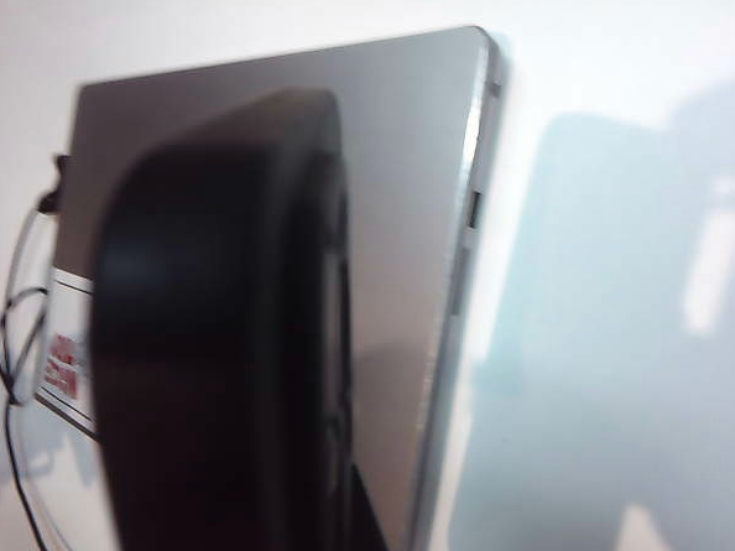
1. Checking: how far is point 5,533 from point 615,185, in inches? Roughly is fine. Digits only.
22
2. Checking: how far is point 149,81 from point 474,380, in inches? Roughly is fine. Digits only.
11
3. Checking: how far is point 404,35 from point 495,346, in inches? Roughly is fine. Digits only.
5
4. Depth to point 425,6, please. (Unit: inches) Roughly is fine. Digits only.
10
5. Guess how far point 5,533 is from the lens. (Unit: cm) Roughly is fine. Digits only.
49
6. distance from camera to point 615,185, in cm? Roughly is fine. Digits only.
19
